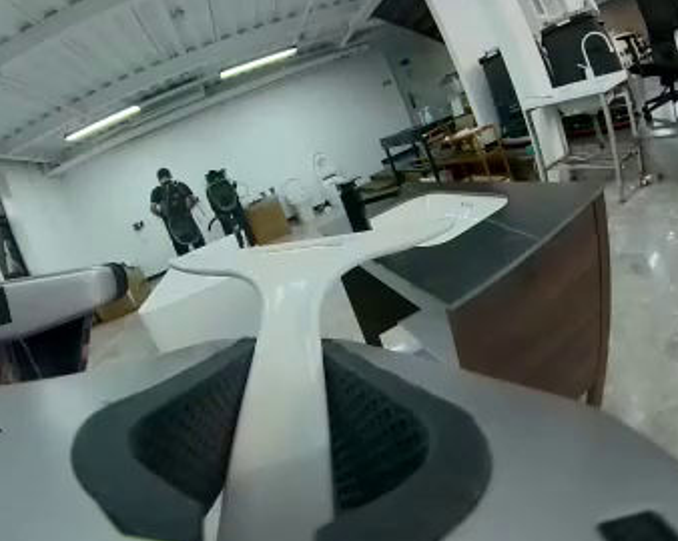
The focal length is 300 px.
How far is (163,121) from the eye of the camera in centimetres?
410.0

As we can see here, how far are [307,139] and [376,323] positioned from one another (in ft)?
15.06

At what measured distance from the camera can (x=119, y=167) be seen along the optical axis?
4321 millimetres

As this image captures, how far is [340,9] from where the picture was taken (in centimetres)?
332.9

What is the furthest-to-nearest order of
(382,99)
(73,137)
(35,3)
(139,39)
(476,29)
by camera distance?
1. (382,99)
2. (73,137)
3. (476,29)
4. (139,39)
5. (35,3)

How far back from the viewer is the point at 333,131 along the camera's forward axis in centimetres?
517.6

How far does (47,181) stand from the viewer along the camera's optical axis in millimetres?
3738

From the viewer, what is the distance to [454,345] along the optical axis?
20.03 inches

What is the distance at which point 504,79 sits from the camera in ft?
8.40

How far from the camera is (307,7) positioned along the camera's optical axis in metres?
2.71

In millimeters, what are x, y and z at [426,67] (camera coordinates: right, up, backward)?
(1895, 3930, -5153)

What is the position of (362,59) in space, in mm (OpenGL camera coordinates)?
(566, 3948, -4879)

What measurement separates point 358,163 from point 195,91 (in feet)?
10.56

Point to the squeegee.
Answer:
[335, 257]

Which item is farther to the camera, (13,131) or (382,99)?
(382,99)

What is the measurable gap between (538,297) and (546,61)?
301.0 centimetres

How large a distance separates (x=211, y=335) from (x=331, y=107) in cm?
471.7

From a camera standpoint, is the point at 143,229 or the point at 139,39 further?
the point at 143,229
